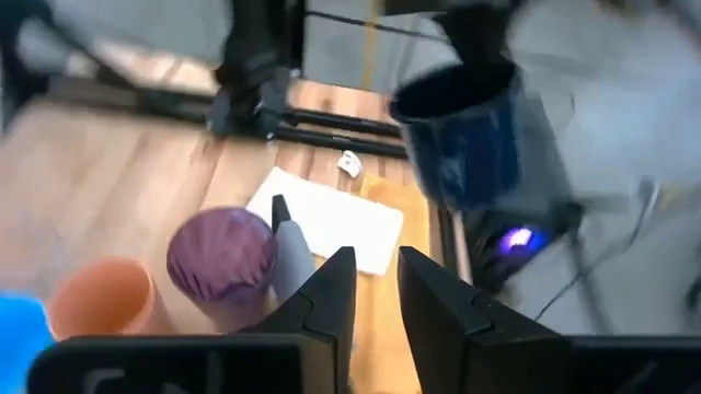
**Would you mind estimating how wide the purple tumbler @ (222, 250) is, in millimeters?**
It's about 108 millimeters across.

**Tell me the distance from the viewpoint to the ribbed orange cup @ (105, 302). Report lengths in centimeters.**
The camera is 33.8 centimeters from the ribbed orange cup @ (105, 302).

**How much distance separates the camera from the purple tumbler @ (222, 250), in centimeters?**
Close to 30.7 centimeters.

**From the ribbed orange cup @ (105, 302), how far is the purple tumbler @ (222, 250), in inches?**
I get 5.5 inches.

